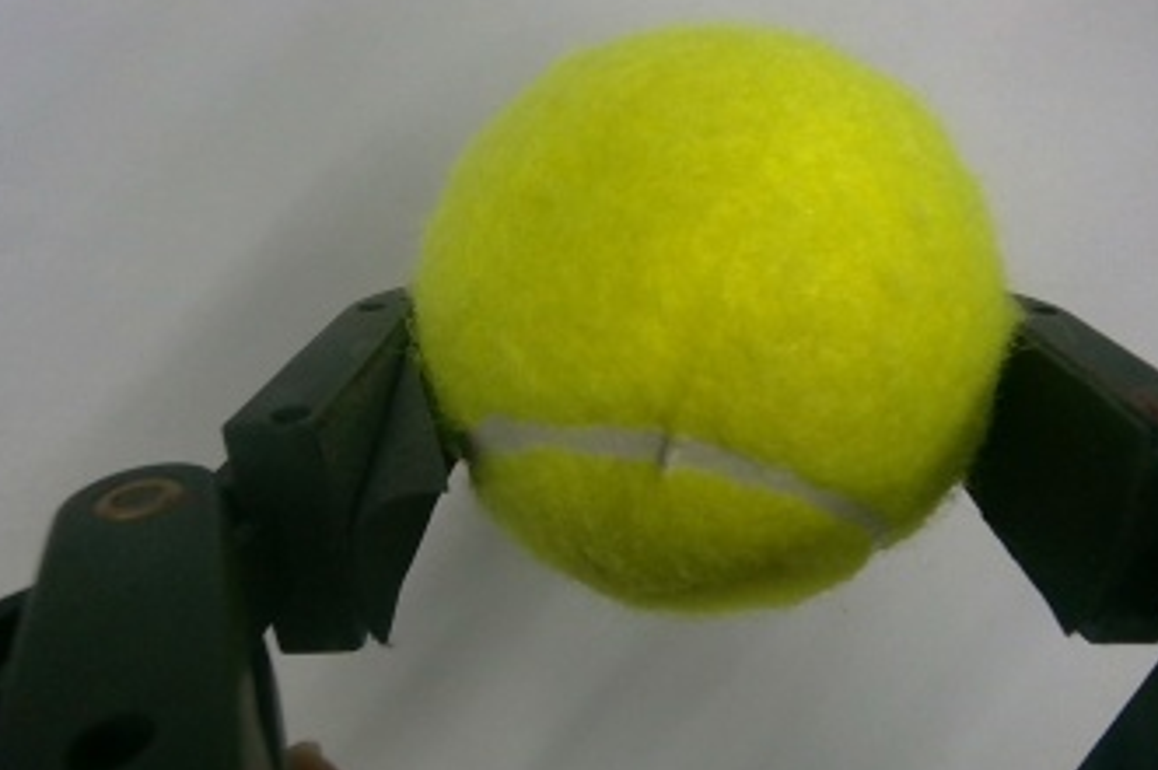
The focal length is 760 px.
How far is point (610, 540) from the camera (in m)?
0.067
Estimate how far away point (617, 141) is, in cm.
6.4
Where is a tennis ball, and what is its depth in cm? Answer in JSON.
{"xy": [715, 306], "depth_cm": 5.9}
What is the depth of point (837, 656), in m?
0.177
